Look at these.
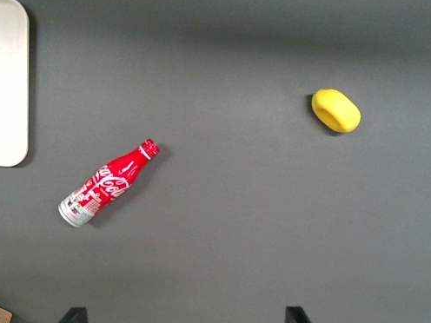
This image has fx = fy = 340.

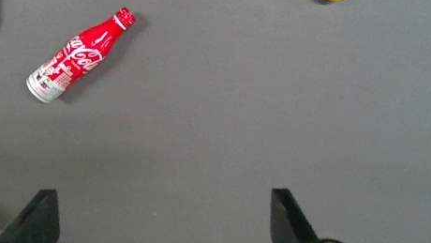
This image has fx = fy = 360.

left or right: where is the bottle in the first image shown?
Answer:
left
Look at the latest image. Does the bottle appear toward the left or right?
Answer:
left
